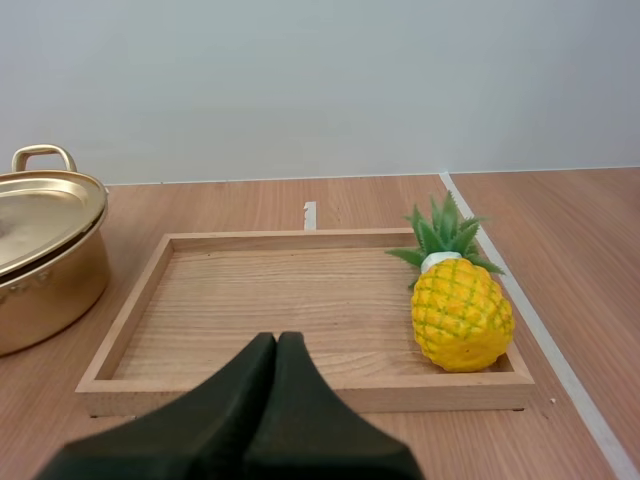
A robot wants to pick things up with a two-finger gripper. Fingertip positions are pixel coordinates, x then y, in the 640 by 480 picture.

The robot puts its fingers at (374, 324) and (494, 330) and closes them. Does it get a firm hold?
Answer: No

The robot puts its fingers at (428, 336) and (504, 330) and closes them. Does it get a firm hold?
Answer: No

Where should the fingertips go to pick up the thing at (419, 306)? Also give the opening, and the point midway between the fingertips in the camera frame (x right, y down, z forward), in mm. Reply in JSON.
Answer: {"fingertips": [[402, 330], [525, 337]], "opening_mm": 71, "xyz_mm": [83, 53, 228]}

